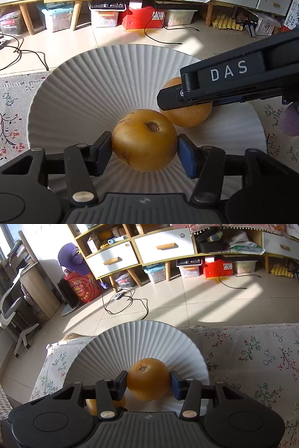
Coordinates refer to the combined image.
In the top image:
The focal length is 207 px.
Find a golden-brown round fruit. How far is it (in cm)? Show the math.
Location: (144, 135)
Edge pixels: (120, 120), (171, 160)
Apparent size = sqrt((171 - 120)^2 + (160 - 120)^2) = 65 px
True size ≈ 4.5 cm
Distance from the camera = focal length * true size / apparent size = 207 * 4.5 / 65 = 14.3 cm
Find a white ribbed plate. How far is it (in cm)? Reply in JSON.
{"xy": [85, 88], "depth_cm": 19.1}
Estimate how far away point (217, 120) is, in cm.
19.4
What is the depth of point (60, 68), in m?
0.18
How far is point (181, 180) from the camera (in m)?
0.15
